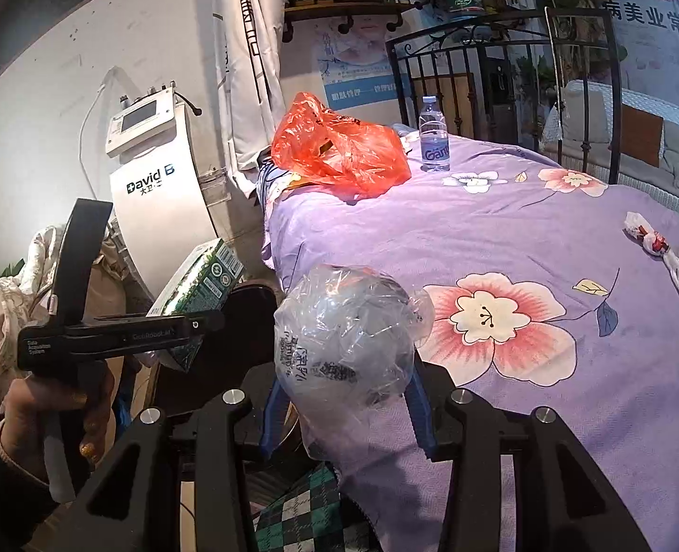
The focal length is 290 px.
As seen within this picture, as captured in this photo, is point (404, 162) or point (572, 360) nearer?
point (572, 360)

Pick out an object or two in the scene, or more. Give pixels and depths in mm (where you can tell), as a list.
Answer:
- purple floral bedspread [513, 230]: 338 mm
- crumpled clear plastic bag [348, 334]
- carton [202, 277]: 234 mm

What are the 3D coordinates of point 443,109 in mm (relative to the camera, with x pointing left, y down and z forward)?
(-513, -828, 1213)

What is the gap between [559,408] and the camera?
0.141 metres

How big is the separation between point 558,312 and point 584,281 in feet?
0.239

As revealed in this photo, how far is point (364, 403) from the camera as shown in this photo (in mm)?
92

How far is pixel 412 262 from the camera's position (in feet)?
1.057

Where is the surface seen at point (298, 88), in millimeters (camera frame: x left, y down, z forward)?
(218, -963, 1266)

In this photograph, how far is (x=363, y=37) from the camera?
121.8 cm

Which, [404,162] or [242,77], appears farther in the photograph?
[242,77]

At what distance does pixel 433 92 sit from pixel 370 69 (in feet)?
1.328

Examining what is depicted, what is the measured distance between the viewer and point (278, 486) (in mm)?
277

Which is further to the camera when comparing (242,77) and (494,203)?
(242,77)

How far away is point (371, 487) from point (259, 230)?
151.5 centimetres

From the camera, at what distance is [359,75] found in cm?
133.5

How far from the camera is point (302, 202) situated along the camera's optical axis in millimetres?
552

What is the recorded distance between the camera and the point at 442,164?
632mm

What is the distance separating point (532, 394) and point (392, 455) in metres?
0.107
